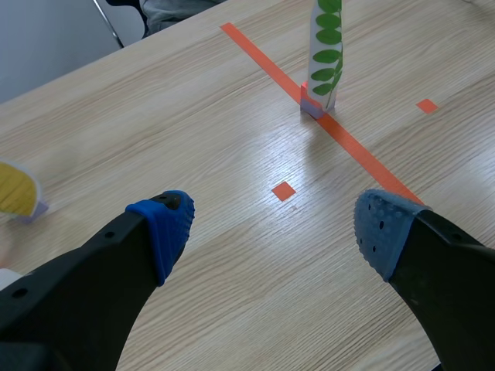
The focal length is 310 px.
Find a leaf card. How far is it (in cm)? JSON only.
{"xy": [325, 48], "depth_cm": 30.8}
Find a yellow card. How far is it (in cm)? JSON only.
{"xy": [15, 191], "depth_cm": 32.2}
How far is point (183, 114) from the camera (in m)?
0.42
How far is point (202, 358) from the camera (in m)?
0.27
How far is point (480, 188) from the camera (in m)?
0.32
